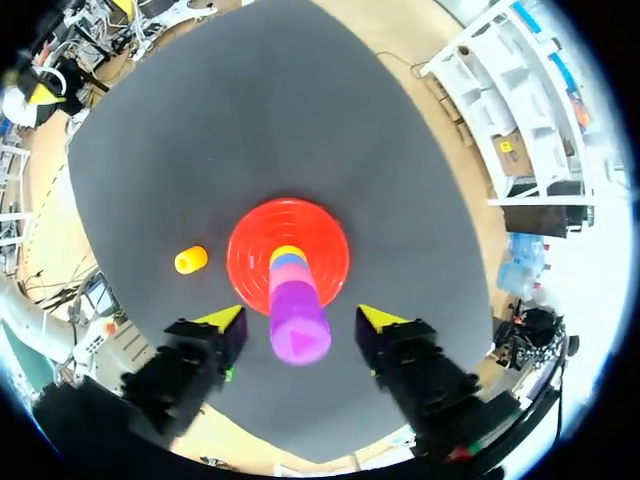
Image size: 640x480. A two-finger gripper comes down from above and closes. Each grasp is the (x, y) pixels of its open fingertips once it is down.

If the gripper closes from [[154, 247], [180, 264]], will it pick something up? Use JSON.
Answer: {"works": false, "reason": "finger_hits_object"}

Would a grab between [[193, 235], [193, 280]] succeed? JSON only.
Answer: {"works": true}

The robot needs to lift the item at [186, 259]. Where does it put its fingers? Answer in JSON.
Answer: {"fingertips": [[186, 242], [201, 275]]}

